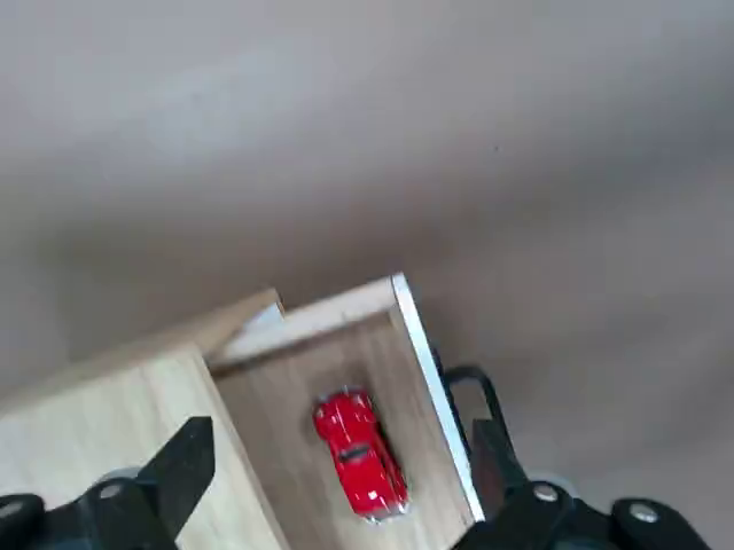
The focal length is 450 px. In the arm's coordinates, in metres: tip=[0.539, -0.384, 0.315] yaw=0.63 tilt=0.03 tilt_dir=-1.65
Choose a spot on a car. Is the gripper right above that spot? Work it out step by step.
Car: pixel (359, 454)
Spot straight below the gripper: (372, 284)
Offset right in the image: about -0.006 m
Offset up in the image: about -0.108 m
Image right, in the arm's axes = (cos(yaw), sin(yaw)) = (cos(0.63), sin(0.63)) = (0.808, 0.589)
Image up, in the arm's axes = (-sin(yaw), cos(yaw)) = (-0.589, 0.808)
Move = offset right * image right + offset up * image up = -0.006 * (0.808, 0.589) + (-0.108) * (-0.589, 0.808) = (0.059, -0.091) m
New position = tip + move = (0.539, -0.384) + (0.059, -0.091) = (0.598, -0.475) m
Length of the move = sqrt(0.059^2 + (-0.091)^2) = 0.108 m
Lined up (within 0.02 m)? 0.108 >= 0.02, so no
